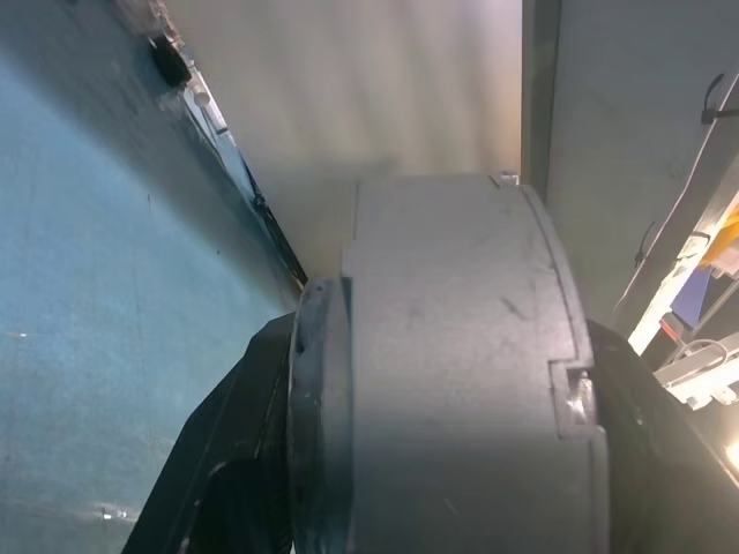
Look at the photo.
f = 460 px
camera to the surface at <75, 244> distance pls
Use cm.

It's roughly 25.6 centimetres from the lens.

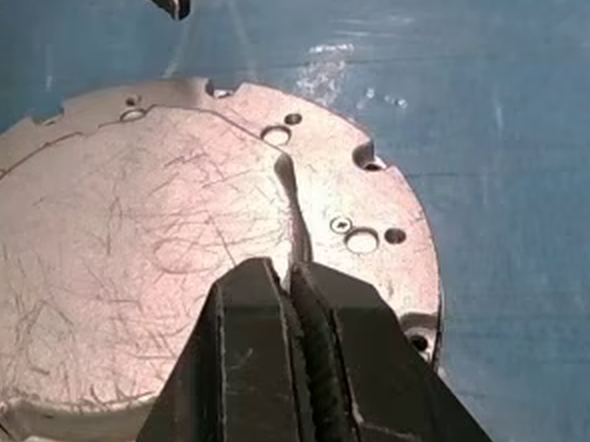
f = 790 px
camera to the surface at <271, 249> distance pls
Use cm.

It's roughly 11.8 centimetres from the lens.

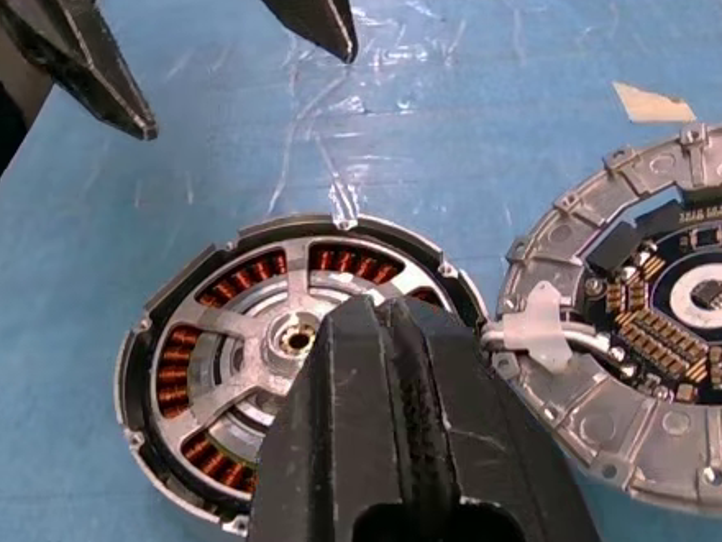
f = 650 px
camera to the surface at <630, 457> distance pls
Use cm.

It's roughly 12.6 centimetres from the lens.

